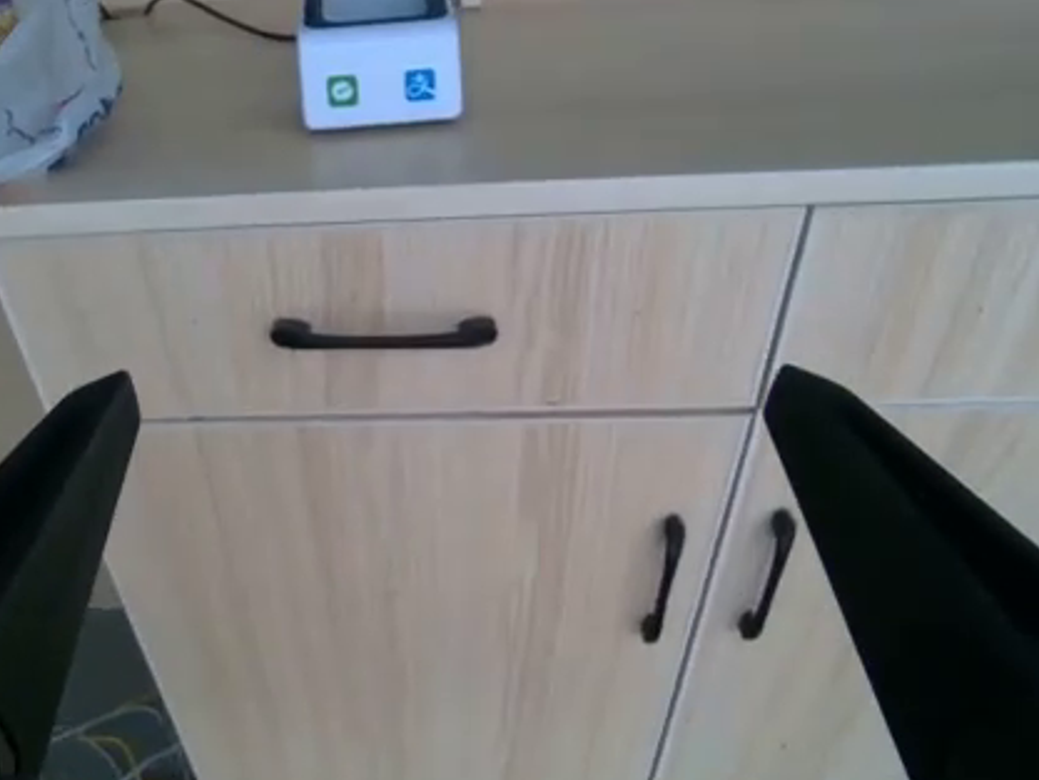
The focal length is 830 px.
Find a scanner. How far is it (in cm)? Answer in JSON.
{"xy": [379, 53], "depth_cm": 46.0}
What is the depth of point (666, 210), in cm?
42.4
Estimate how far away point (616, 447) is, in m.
0.53
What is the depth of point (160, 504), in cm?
56.9
